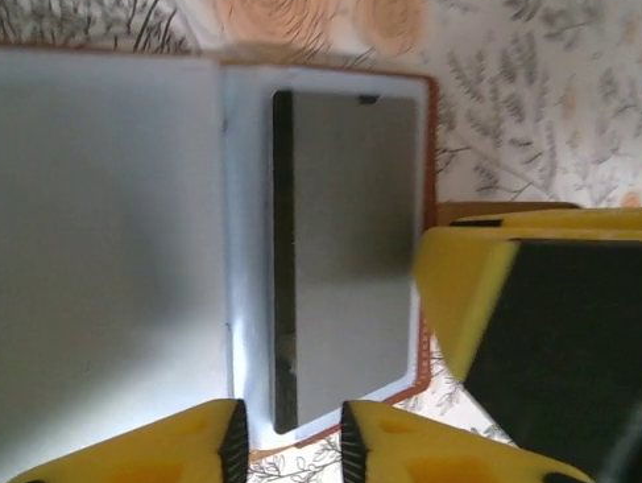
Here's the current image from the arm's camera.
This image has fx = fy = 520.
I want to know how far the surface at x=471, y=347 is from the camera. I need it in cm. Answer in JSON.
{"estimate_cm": 11.8}
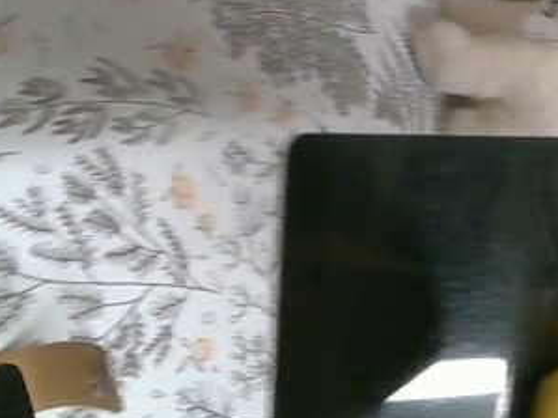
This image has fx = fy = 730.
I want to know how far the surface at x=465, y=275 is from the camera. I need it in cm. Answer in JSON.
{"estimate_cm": 10.2}
